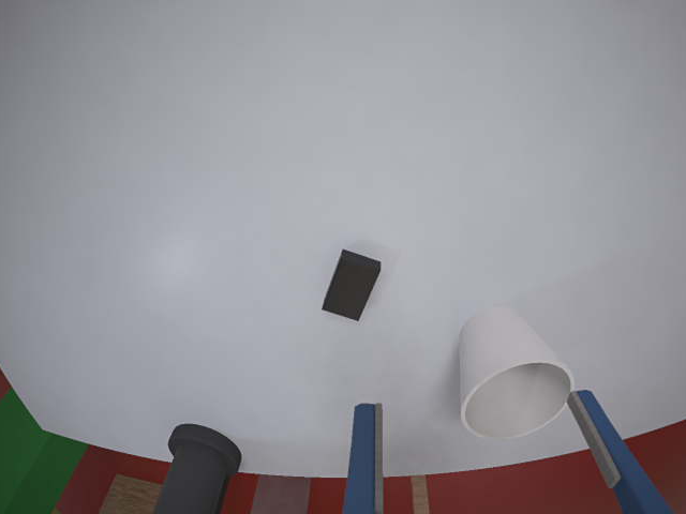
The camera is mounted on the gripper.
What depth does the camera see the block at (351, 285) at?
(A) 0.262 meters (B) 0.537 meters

A

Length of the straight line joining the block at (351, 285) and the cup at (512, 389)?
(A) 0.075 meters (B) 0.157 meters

B

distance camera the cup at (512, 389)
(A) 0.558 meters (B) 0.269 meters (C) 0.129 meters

B

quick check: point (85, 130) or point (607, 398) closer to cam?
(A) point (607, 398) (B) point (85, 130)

B

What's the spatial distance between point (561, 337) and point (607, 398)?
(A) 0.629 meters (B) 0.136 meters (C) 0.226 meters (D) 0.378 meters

B

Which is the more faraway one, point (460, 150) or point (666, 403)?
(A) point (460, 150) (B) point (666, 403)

B

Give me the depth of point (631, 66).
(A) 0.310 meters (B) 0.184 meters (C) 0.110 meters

B

